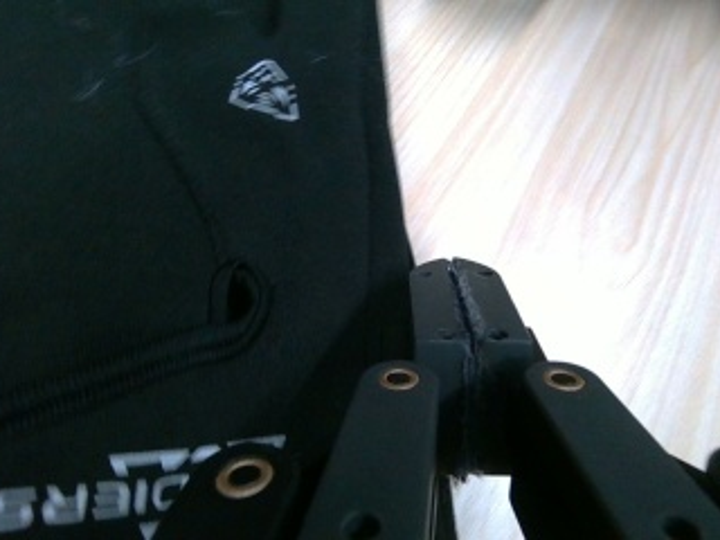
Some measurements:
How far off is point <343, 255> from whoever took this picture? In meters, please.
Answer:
0.11 m
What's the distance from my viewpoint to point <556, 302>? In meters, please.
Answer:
0.14 m
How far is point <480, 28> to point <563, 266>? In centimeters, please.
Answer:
9 cm
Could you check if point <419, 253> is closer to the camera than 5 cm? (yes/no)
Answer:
no
